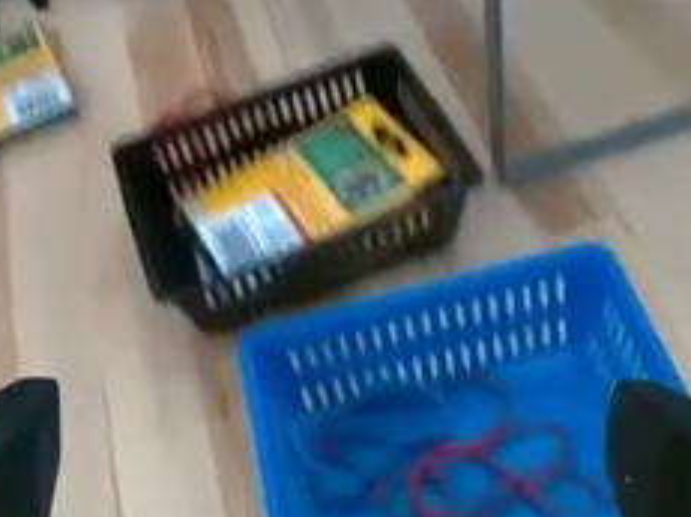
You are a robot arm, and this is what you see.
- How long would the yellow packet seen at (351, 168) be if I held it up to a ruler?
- 118 mm
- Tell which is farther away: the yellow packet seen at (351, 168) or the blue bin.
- the yellow packet
